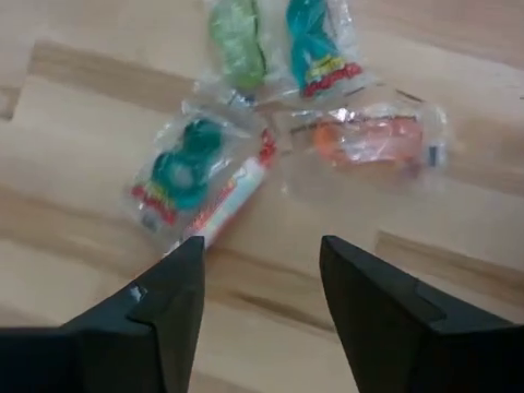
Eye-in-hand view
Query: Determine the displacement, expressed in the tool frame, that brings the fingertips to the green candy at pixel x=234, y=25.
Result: left by 1.3 cm / up by 7.1 cm / forward by 8.8 cm
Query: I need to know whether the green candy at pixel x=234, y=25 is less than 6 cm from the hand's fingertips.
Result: nope
